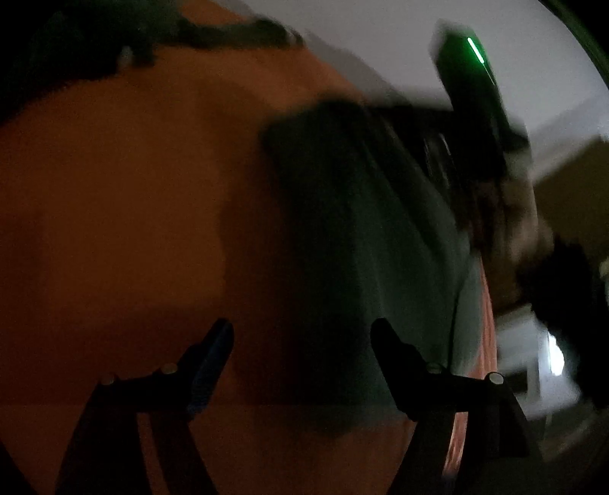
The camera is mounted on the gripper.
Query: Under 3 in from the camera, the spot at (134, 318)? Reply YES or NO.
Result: NO
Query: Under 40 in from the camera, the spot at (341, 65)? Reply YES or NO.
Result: YES
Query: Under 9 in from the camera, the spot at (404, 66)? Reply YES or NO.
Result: NO
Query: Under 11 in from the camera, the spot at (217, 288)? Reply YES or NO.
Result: YES
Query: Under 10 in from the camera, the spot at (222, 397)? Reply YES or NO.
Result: YES
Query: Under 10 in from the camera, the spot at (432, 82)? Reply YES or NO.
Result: NO
